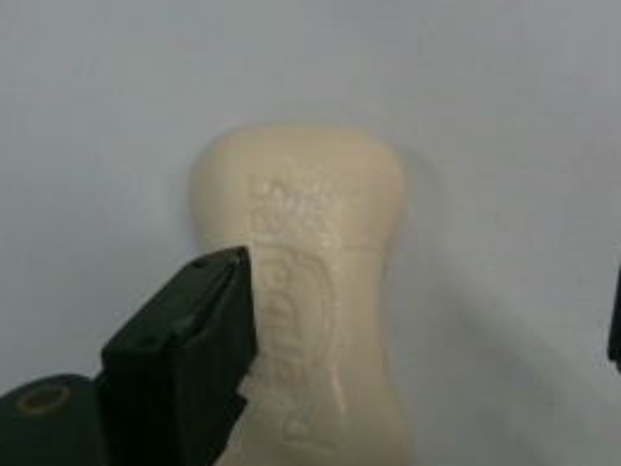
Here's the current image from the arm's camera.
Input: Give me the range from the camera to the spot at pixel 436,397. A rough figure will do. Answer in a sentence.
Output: The spot at pixel 436,397 lies at roughly 134 mm from the camera.
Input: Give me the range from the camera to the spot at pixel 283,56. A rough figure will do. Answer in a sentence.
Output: The spot at pixel 283,56 lies at roughly 159 mm from the camera.
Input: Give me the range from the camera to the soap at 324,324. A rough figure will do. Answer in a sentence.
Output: The soap at 324,324 lies at roughly 119 mm from the camera.
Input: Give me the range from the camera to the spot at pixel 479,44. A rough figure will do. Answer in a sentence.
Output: The spot at pixel 479,44 lies at roughly 154 mm from the camera.
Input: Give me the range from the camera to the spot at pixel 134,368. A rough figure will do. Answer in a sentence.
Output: The spot at pixel 134,368 lies at roughly 67 mm from the camera.
